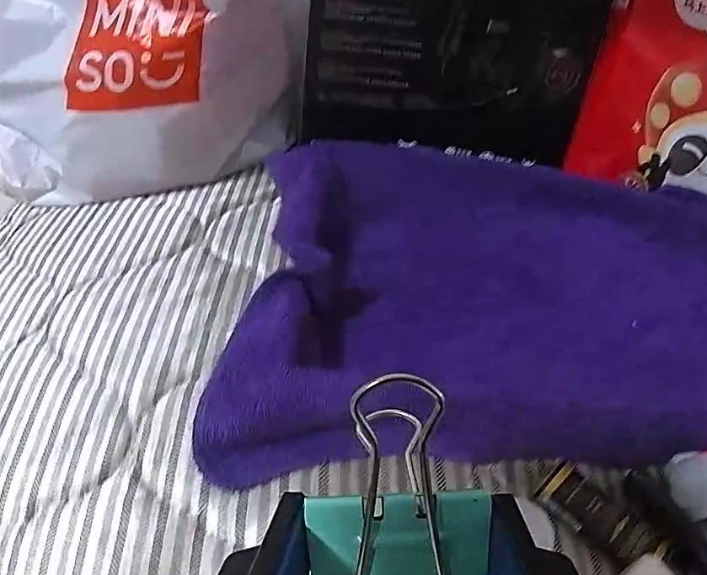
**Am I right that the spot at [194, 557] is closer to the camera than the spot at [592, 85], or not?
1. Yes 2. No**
1. Yes

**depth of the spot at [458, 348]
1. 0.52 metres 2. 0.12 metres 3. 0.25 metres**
3. 0.25 metres

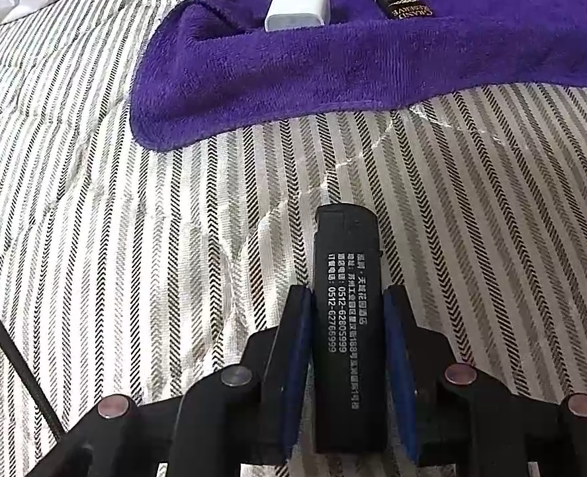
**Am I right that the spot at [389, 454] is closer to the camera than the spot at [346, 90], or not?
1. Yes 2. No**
1. Yes

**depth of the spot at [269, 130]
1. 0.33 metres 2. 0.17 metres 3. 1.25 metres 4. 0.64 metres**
2. 0.17 metres

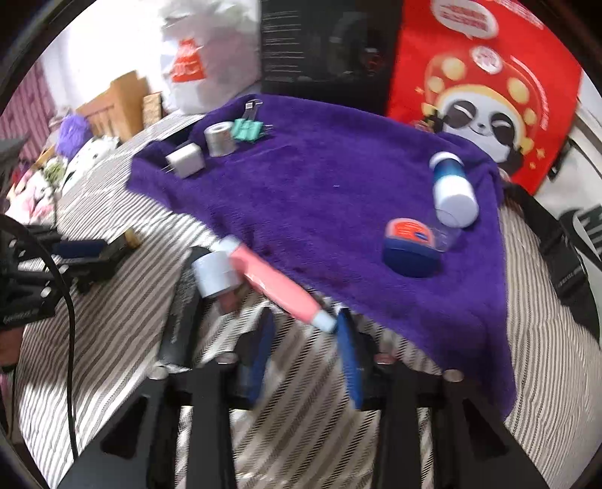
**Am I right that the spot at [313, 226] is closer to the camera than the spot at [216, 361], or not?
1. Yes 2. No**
2. No

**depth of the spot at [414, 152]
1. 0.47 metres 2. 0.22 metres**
2. 0.22 metres

